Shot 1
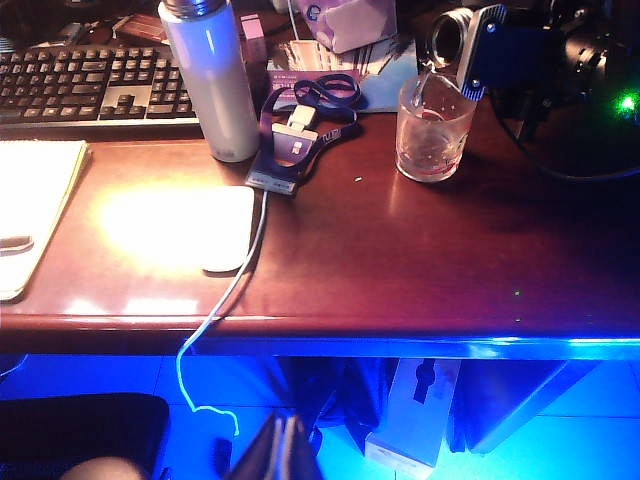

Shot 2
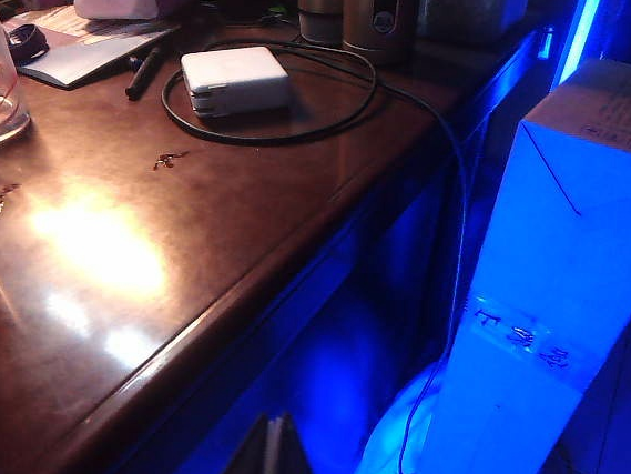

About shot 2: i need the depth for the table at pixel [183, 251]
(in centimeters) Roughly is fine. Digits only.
28
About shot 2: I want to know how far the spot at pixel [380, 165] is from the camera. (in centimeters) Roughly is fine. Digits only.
36
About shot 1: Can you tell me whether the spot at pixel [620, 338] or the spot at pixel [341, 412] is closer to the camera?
spot at pixel [620, 338]
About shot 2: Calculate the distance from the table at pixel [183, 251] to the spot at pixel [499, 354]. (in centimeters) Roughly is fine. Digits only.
30
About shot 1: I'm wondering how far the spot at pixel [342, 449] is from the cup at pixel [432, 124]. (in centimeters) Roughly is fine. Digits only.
96
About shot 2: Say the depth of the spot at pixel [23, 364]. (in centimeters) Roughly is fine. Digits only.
22
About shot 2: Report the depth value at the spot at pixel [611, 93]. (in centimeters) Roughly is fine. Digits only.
38
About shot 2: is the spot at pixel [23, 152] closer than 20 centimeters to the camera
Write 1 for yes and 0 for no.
0
